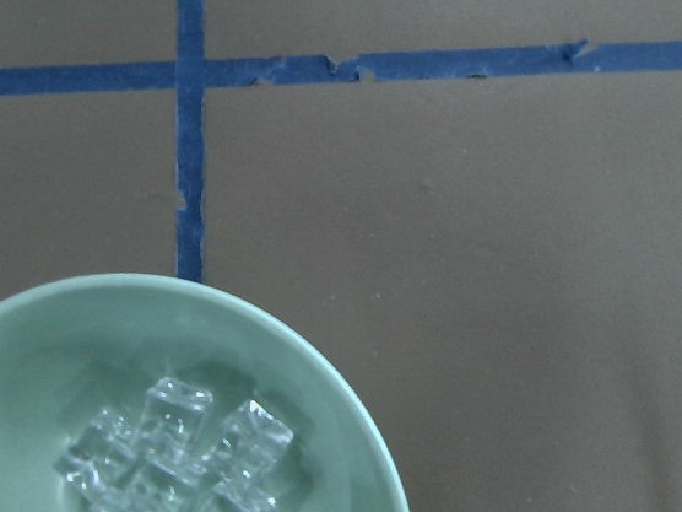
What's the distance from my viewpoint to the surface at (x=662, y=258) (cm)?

18.6 cm

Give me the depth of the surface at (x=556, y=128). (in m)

0.190 m

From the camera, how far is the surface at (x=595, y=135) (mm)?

190 mm

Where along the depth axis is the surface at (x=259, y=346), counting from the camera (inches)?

6.5 in

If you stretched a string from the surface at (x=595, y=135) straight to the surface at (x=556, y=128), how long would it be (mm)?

13 mm

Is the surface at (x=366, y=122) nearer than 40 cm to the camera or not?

Yes

